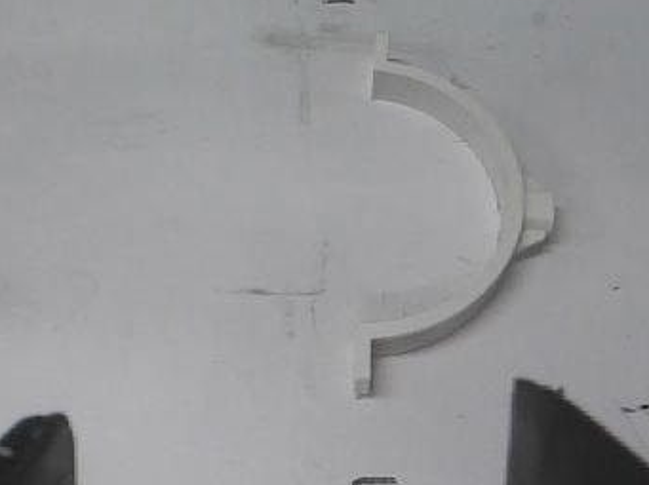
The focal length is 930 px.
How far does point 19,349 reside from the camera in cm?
35.4

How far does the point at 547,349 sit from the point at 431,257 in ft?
0.182

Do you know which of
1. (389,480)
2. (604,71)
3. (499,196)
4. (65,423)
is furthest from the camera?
(604,71)

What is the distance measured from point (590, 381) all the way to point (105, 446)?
178mm

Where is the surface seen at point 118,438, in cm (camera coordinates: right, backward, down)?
(-7.5, -33.9, 7.1)

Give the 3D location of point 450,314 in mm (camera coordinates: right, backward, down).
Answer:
(45, -341, 26)

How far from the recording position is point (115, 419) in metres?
0.342

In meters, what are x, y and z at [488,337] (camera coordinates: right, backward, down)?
(0.061, -0.358, 0.036)

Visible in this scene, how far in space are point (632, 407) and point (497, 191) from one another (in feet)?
0.318

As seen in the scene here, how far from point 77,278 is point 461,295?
14.9 cm

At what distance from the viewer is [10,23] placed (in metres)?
0.421

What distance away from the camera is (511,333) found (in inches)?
14.11

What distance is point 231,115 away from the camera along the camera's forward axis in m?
0.401

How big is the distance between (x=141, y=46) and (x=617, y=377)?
0.242 m

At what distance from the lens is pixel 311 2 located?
427 millimetres

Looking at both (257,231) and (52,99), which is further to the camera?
(52,99)

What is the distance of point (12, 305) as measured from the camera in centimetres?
36.1

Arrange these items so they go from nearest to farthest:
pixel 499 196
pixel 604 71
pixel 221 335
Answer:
pixel 221 335 < pixel 499 196 < pixel 604 71

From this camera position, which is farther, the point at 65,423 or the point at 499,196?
the point at 499,196

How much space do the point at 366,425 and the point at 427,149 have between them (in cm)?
12.1

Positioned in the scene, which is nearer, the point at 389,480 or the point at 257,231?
the point at 389,480

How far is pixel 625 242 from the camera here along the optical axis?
0.375 meters

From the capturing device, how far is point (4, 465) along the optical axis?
9.7 centimetres
